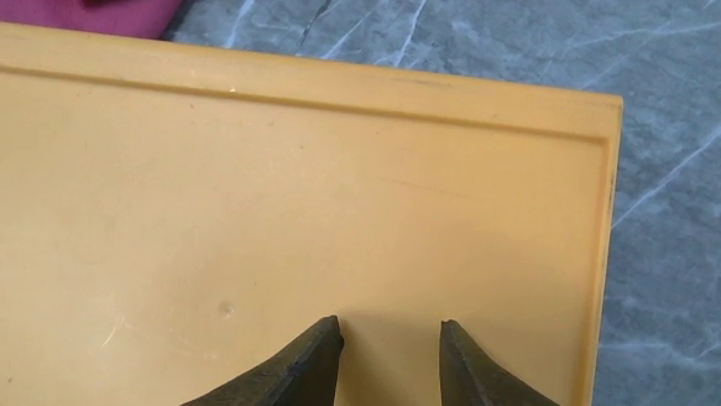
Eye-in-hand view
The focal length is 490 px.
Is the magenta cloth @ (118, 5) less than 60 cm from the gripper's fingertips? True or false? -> True.
